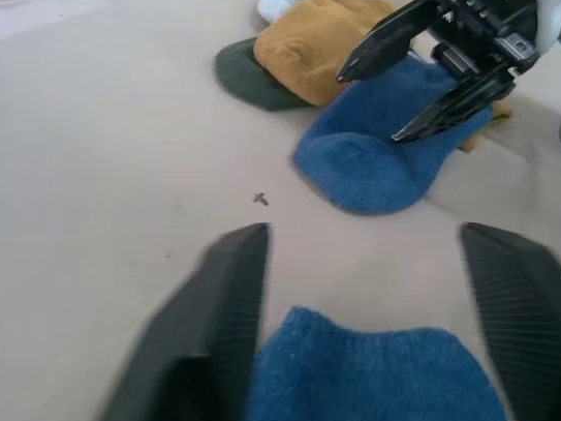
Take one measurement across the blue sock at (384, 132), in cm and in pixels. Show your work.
Physical size ~ 7.1 cm
Endpoints: (342, 95), (435, 177)
Apparent size = sqrt((435 - 342)**2 + (177 - 95)**2) = 124 px
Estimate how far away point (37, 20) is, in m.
0.25
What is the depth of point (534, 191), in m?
0.26
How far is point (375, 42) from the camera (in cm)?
22.1
